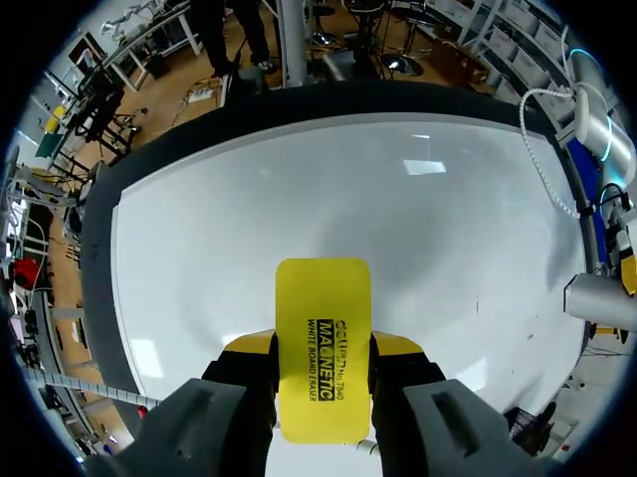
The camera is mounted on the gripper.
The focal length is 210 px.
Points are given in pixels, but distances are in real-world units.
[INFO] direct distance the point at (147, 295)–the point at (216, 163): 17.7 cm
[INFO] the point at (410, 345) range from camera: 8.2 cm
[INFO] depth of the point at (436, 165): 19.9 cm
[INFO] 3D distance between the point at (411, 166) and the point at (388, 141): 3.8 cm
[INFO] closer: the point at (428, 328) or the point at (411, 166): The point at (428, 328)
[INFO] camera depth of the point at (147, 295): 17.8 cm
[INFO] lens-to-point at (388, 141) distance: 20.3 cm
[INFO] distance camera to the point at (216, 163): 20.2 cm
